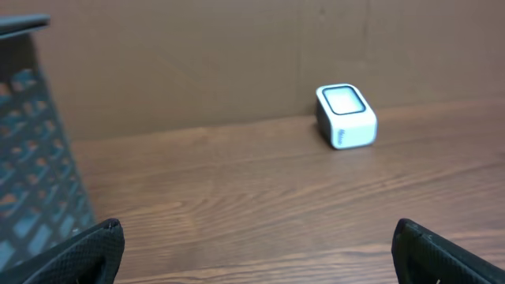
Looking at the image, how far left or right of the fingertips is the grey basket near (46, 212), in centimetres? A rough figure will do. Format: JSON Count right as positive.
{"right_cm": -18}
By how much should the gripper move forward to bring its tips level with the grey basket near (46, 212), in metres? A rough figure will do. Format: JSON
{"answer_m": 0.10}
